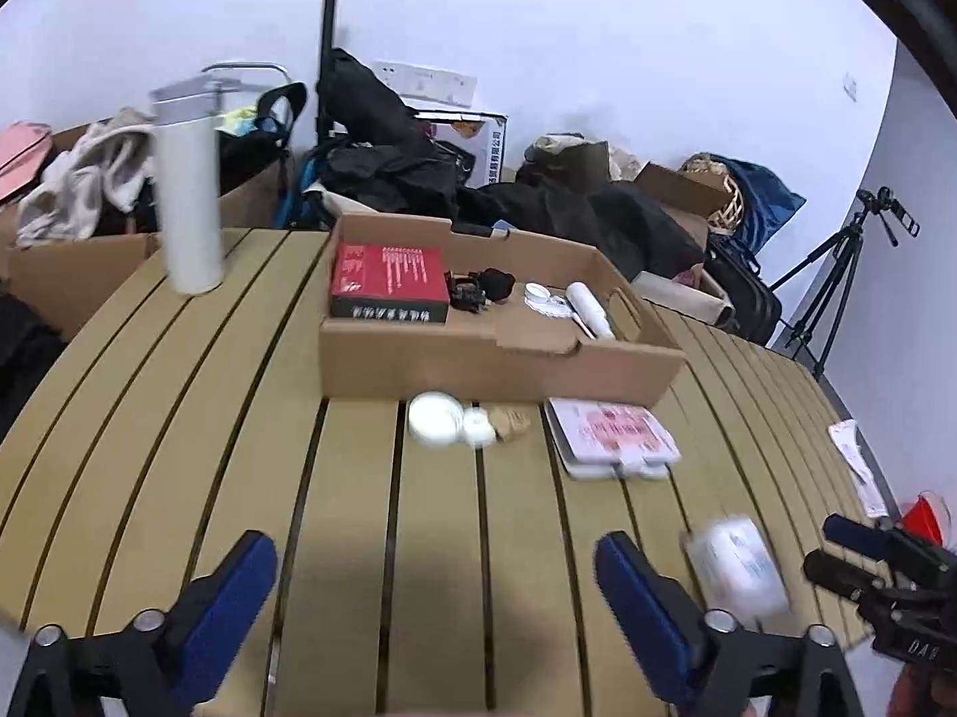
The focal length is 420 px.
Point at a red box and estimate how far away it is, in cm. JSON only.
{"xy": [391, 283], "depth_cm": 35.9}
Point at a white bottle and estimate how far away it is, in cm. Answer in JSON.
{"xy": [185, 107], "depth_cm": 22.6}
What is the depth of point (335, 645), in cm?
19.2
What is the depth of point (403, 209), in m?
0.600
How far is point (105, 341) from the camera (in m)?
0.303
